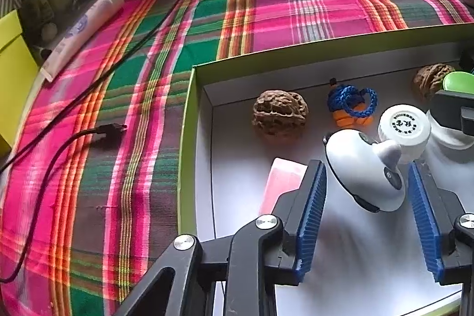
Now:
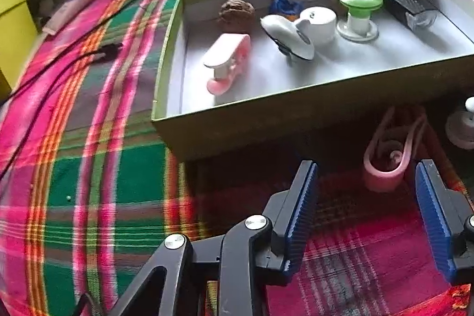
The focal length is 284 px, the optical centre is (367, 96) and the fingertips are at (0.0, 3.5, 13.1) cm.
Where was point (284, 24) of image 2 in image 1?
[363, 158]
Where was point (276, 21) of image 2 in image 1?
[349, 152]
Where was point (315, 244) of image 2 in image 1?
out of view
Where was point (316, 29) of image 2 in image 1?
[408, 152]
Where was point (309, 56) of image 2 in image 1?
[400, 204]
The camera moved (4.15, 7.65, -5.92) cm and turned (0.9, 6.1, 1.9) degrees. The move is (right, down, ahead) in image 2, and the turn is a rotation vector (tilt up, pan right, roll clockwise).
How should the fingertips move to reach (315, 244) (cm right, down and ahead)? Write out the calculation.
Same point in image 1: out of view, so can't triangulate
Depth: about 11.4 cm
Right of the camera: about -2.3 cm
Down from the camera: about 6.7 cm
Offset = (right, down, depth) - fingertips = (-2.3, 6.7, 11.4) - (0.0, 3.5, 13.1) = (-2.3, 3.2, -1.7) cm
Between the fingers? no
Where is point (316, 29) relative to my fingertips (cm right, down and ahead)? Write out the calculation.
Same point in image 1: (408, 152)
Lens distortion: small
With the camera's turn undone = (408, 152) rotated by (-0.9, -6.1, -1.9) degrees = (379, 155)
Shift in y = 155 - 29 = 126 px
Pixels from centre = 155 - 96 = 59 px
Depth = (focal length * move down - pixels from centre * move ahead) / shift = (284 * 7.65 - 59 * (-5.92)) / 126 = (2172.6 - (-349.28)) / 126 = 2521.88 / 126 = 20.0 cm
Right of the camera: about -3.7 cm
Down from the camera: about -4.9 cm
Offset = (right, down, depth) - fingertips = (-3.7, -4.9, 20.0) - (0.0, 3.5, 13.1) = (-3.7, -8.4, 6.9) cm
Between the fingers? no
